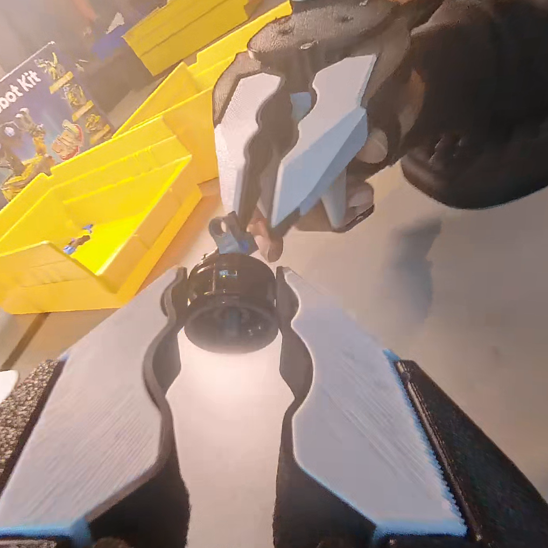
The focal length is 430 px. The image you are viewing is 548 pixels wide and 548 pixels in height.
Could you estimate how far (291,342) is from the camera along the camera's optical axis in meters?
0.106

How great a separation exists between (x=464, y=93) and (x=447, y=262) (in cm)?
10.7

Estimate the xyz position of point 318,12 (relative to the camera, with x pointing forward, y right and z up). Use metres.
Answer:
(0.246, 0.021, 0.134)

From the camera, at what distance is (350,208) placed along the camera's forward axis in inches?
10.48

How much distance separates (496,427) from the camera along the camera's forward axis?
193 mm

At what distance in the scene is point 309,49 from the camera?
0.725 ft

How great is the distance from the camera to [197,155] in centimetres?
54.0

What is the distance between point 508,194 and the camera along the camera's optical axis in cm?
29.3

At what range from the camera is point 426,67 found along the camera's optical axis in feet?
0.950

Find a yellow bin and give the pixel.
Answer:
(76, 243)

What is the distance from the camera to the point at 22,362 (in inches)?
18.05

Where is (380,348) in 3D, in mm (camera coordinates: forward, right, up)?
(101, 24, -18)
